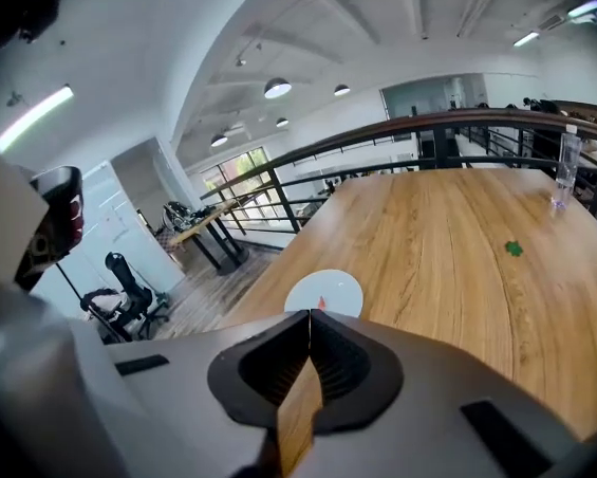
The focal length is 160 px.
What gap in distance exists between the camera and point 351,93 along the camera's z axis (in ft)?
13.43

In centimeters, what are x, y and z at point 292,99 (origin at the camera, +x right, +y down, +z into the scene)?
(-32.5, -520.4, 482.9)

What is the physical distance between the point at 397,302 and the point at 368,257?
0.411ft

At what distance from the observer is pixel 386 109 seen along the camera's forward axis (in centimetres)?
390.2

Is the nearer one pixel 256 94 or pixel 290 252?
pixel 290 252

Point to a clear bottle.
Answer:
(564, 179)

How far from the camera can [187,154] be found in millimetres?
4103

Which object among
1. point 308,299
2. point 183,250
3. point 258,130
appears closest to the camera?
point 308,299

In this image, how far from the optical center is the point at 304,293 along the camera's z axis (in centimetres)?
31.9

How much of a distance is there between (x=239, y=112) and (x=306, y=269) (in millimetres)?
6288

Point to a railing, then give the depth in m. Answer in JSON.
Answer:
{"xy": [417, 139], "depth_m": 3.415}

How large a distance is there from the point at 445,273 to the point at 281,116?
7201 millimetres

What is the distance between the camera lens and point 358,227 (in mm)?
430

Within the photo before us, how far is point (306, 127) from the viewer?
5.86 meters

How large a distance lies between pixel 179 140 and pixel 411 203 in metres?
3.42

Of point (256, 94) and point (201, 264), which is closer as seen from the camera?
point (201, 264)

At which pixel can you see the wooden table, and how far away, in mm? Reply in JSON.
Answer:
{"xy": [449, 253], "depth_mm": 238}

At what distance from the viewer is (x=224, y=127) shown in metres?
4.45

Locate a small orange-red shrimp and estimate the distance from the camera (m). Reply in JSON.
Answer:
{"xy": [320, 302], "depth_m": 0.288}

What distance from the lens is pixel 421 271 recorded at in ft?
0.80

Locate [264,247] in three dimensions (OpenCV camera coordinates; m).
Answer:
(-0.474, 0.126, 2.216)
